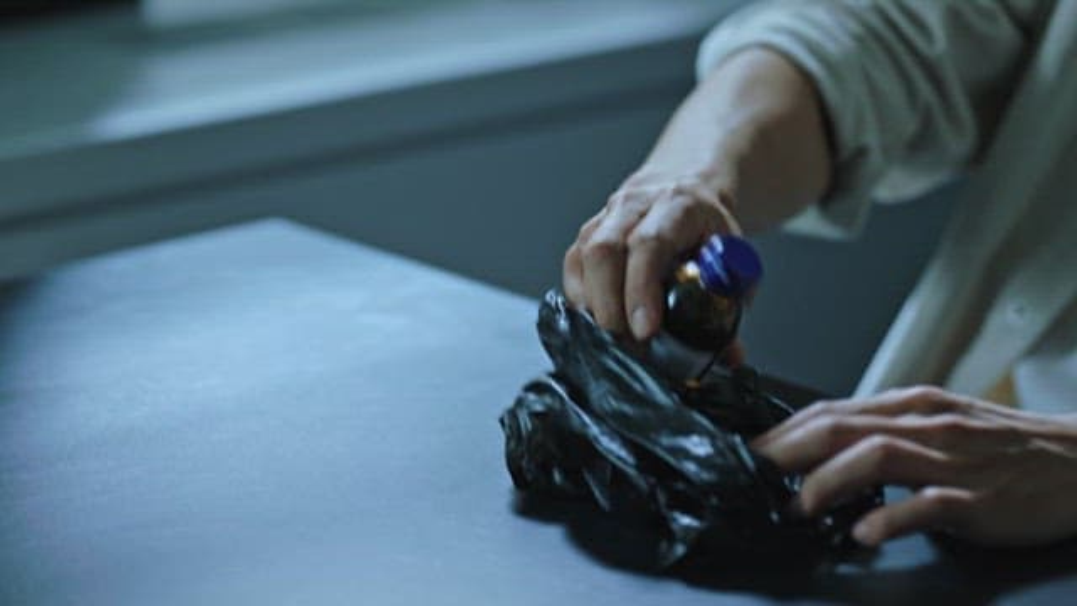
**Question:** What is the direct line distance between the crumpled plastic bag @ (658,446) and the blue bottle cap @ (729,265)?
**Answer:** The distance is about 0.11 m.

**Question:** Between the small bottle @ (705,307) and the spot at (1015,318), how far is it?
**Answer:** roughly 0.54 m

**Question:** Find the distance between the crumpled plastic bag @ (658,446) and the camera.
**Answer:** Around 1.52 m.

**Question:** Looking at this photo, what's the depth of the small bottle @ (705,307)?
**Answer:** I'd say 1.56 m.

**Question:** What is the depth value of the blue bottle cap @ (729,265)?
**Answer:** It's roughly 1.54 m from the lens.

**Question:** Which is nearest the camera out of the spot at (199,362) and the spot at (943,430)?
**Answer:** It's the spot at (943,430).

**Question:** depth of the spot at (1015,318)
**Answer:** Roughly 2.04 m from the viewpoint.

